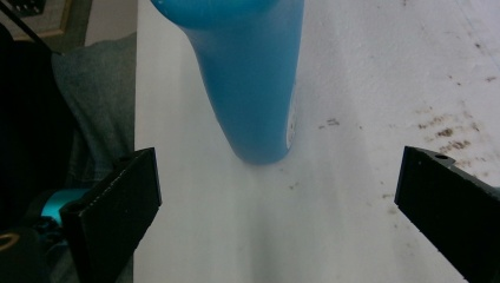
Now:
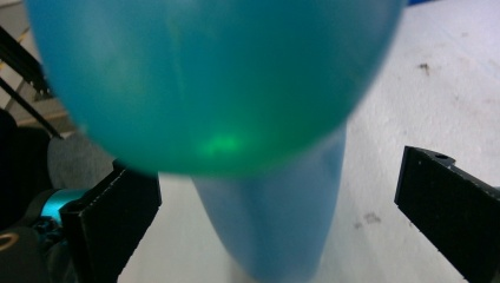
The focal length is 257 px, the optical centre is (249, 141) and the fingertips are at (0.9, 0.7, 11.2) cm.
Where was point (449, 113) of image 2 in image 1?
[413, 41]
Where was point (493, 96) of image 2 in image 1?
[453, 27]
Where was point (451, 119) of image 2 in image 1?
[412, 47]
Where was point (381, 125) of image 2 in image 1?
[354, 49]
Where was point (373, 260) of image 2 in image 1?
[328, 150]
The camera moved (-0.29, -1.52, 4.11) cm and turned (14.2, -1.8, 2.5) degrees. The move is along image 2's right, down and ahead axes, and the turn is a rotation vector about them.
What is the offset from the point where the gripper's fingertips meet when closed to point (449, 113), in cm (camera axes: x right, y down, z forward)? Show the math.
Same point in image 1: (413, 41)
Lens distortion: small
Corrected for the turn = (413, 41) rotated by (-14.2, 1.8, -2.5) degrees = (410, 101)
Parallax in x = 410 - 449 = -39 px
Pixels from centre = 410 - 249 = 161 px
Depth = (focal length × move right - pixels from centre × move ahead) / parallax = (257 × (-0.29) - 161 × 4.11) / (-39) = (-74.53 - 661.71) / (-39) = -736.24 / (-39) = 18.9 cm
Right of the camera ≈ 14.9 cm
Down from the camera ≈ -2.0 cm
From the fingertips = (right, down, depth) - fingertips = (14.9, -2.0, 18.9) - (0.9, 0.7, 11.2) = (14.0, -2.7, 7.7) cm
If I closed now, would that point be between the fingertips? no
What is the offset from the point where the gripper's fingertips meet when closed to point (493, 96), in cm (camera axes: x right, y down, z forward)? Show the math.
Same point in image 1: (453, 27)
Lens distortion: small
Corrected for the turn = (453, 27) rotated by (-14.2, 1.8, -2.5) degrees = (446, 87)
Parallax in x = 446 - 493 = -47 px
Pixels from centre = 446 - 249 = 197 px
Depth = (focal length × move right - pixels from centre × move ahead) / parallax = (257 × (-0.29) - 197 × 4.11) / (-47) = (-74.53 - 809.67) / (-47) = -884.2 / (-47) = 18.8 cm
Right of the camera ≈ 18.0 cm
Down from the camera ≈ -3.3 cm
From the fingertips = (right, down, depth) - fingertips = (18.0, -3.3, 18.8) - (0.9, 0.7, 11.2) = (17.1, -4.0, 7.6) cm
If I closed now, would that point be between the fingertips? no
